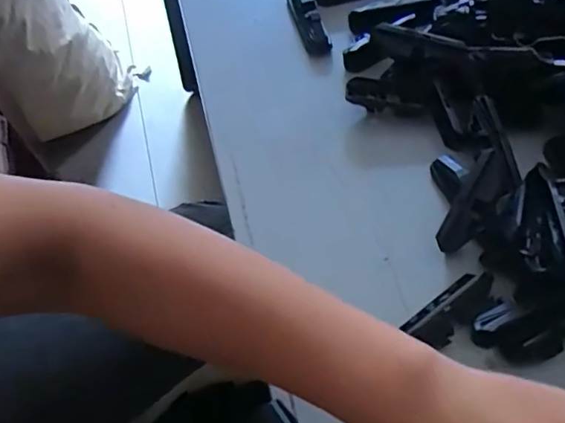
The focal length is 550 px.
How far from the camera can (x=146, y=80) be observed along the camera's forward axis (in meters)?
1.162

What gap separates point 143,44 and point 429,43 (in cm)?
85.7

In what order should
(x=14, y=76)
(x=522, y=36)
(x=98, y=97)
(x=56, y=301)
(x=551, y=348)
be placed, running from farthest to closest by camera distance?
(x=98, y=97) > (x=14, y=76) > (x=522, y=36) > (x=551, y=348) > (x=56, y=301)

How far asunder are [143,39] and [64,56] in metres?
0.255

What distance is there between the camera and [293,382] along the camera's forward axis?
0.892 feet

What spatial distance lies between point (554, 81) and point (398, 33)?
11.4 centimetres

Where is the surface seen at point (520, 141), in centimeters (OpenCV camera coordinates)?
(17.7, -5.2, 41.0)

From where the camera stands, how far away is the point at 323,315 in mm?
266

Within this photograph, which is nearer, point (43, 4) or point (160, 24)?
point (43, 4)

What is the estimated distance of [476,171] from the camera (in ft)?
1.175

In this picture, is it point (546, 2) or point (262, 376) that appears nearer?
point (262, 376)

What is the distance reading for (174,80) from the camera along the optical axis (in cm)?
116.6

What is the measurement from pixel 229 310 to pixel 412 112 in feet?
0.757

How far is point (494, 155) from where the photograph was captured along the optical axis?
0.355 metres

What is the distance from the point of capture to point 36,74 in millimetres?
842

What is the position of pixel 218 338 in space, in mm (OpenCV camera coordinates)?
(-31, 62, 270)

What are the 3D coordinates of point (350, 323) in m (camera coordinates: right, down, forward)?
(0.033, 0.054, 0.267)

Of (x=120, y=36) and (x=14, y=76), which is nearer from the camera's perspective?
(x=14, y=76)

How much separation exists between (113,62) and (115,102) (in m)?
0.077

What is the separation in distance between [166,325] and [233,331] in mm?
33

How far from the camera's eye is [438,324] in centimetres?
35.7

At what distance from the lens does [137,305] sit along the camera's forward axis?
0.847ft

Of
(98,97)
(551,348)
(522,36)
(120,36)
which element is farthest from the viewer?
(120,36)
